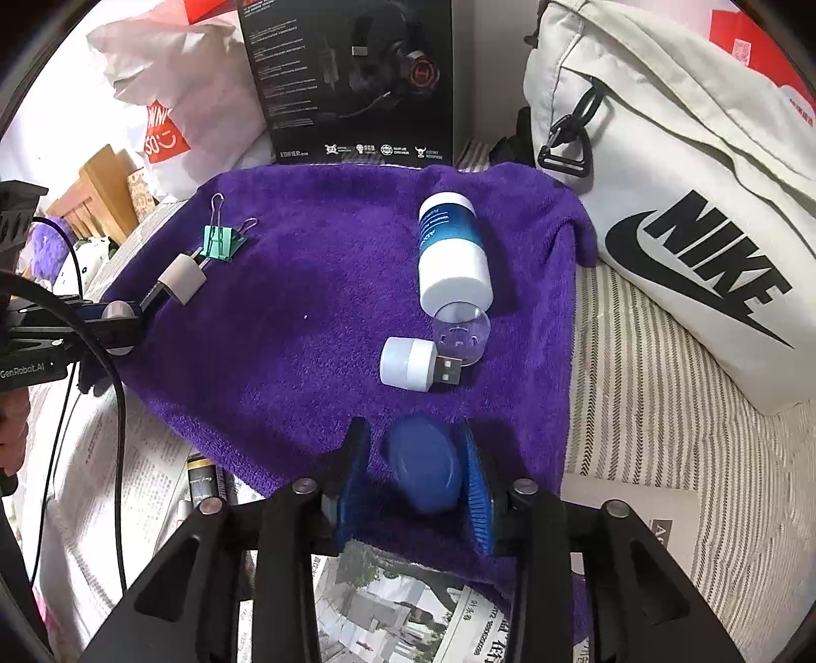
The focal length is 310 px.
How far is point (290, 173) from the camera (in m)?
0.222
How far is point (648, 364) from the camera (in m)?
0.150
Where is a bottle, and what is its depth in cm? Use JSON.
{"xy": [454, 272], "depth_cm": 13.9}
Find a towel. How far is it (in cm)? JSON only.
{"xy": [261, 371], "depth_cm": 15.8}
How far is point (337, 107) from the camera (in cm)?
23.0
